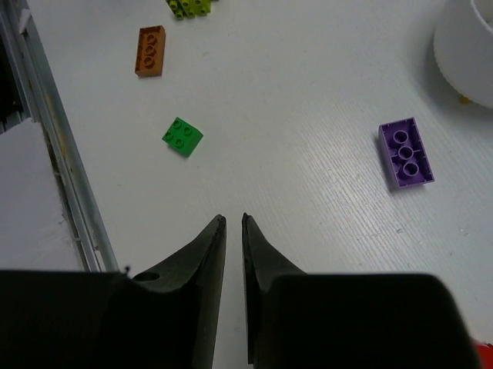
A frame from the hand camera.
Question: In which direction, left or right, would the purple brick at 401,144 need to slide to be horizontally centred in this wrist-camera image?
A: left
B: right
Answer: A: left

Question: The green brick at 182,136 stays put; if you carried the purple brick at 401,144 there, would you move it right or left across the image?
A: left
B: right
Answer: A: left

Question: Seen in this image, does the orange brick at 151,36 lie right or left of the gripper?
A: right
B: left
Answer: B: left

